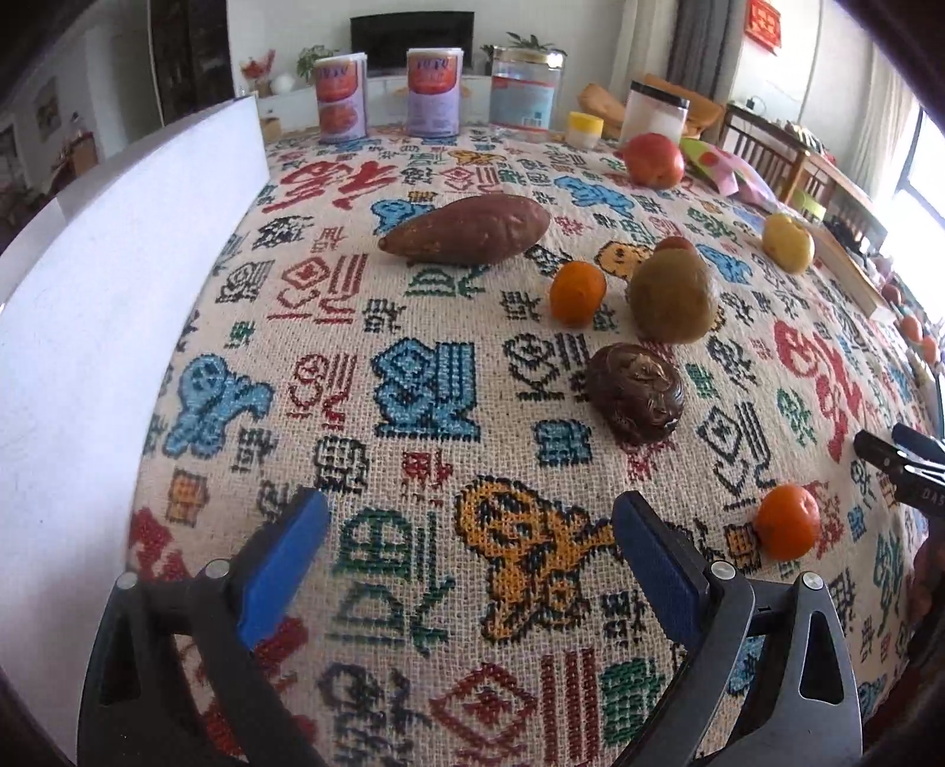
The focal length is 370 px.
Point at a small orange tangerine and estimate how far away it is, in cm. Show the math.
Location: (577, 294)
Edge pixels: (551, 283), (601, 305)
Apparent span = √((601 - 551)² + (305 - 283)²) = 55 px
Actual span ≈ 2.5 cm
Depth = focal length × actual span / apparent span = 370 × 2.5 / 55 = 16.8 cm
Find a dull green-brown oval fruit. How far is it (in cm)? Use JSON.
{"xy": [672, 297], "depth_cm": 14.7}
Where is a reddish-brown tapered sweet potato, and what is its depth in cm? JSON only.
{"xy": [470, 229], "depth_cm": 17.4}
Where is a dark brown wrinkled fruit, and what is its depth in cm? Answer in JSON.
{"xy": [635, 392], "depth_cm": 12.7}
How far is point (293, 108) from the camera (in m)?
1.87
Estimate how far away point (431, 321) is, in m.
0.17
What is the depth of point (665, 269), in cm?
14.8
